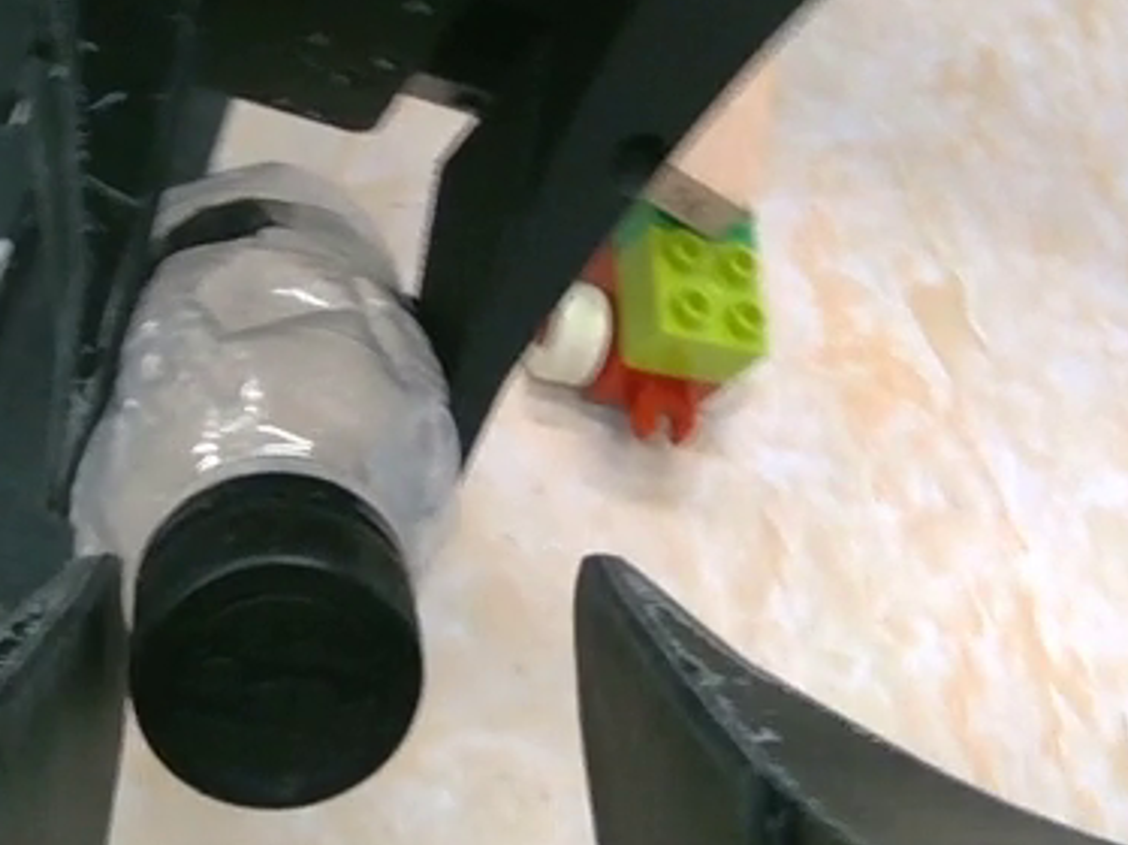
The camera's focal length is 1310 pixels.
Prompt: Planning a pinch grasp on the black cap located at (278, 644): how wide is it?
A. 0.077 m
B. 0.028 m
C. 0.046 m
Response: B. 0.028 m

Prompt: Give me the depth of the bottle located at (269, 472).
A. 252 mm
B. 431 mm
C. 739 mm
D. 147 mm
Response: D. 147 mm

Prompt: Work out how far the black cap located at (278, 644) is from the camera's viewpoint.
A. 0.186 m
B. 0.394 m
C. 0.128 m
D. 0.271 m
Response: C. 0.128 m

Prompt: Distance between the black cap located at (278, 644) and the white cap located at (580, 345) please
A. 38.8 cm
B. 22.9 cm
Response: B. 22.9 cm

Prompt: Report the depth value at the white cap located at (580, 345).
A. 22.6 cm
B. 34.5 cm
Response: B. 34.5 cm

